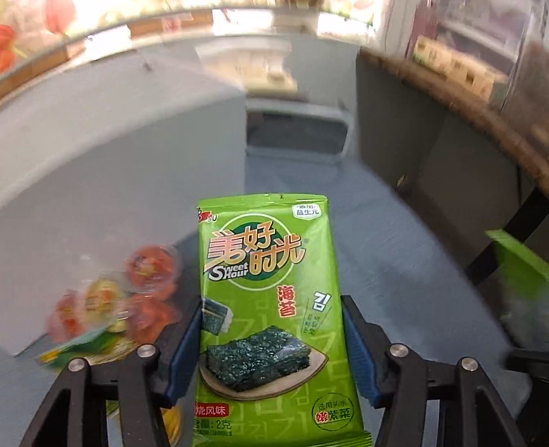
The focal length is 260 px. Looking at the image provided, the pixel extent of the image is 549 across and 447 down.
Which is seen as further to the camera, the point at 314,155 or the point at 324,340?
the point at 314,155

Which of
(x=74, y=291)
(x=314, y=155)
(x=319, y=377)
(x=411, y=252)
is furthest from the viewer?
(x=314, y=155)

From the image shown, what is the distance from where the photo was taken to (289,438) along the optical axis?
76mm

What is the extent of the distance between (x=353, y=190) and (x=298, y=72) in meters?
0.384

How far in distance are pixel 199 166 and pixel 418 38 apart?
0.714m

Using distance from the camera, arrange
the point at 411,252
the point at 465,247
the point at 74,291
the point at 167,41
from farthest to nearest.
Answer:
the point at 465,247 → the point at 167,41 → the point at 411,252 → the point at 74,291

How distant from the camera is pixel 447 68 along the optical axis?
440 mm

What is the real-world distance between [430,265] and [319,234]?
168mm

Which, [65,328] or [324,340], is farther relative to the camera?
[65,328]

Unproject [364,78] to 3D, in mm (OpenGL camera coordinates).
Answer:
(248, 404, -597)

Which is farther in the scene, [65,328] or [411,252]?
[411,252]

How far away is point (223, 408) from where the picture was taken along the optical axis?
8.4 centimetres

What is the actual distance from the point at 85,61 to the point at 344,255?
20.21 inches

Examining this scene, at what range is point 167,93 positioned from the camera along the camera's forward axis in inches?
10.19

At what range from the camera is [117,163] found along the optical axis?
0.129 meters

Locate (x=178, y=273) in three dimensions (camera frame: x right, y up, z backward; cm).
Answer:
(-7.8, -4.0, -19.5)

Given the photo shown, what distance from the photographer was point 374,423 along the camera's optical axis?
12.7cm

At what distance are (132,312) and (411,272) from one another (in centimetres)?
23.3

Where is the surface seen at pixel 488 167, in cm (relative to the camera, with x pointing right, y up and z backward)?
(93.4, 25.4, -80.8)

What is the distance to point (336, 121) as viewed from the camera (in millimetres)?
272

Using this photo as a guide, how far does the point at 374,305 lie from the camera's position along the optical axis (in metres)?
0.190

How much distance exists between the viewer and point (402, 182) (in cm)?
113.7

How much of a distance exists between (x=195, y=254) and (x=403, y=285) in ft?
0.607
